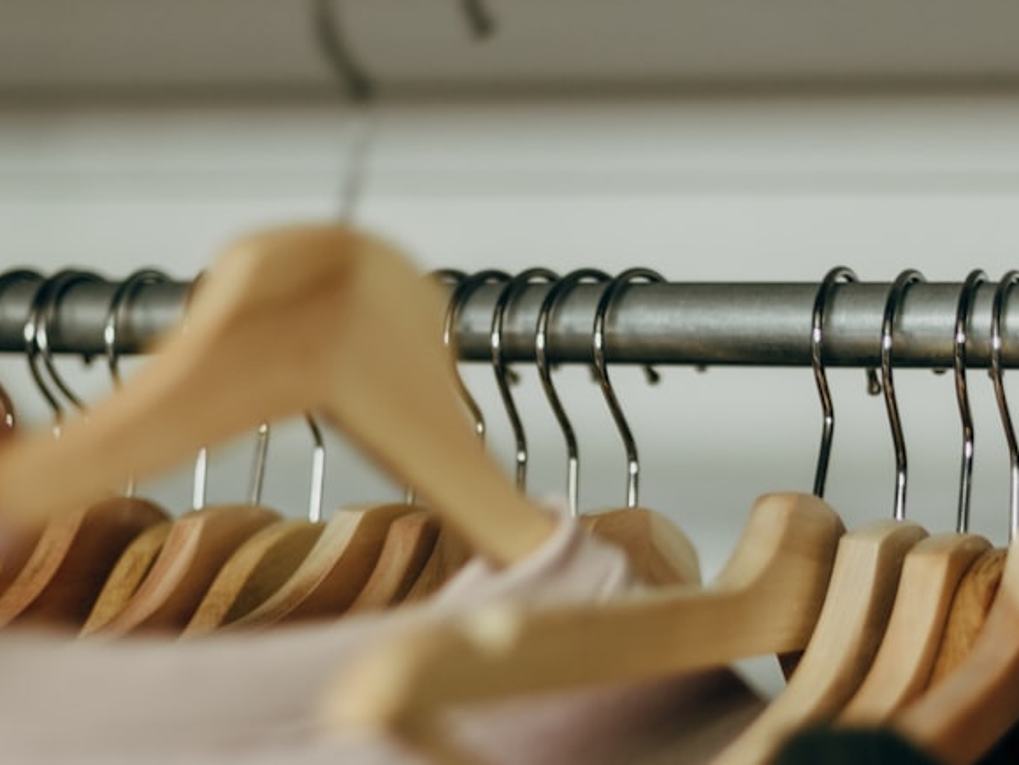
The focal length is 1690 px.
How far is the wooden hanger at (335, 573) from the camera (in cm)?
58.7
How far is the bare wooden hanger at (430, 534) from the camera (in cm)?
60.5
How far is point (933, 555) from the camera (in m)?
0.512
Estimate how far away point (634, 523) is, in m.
0.552
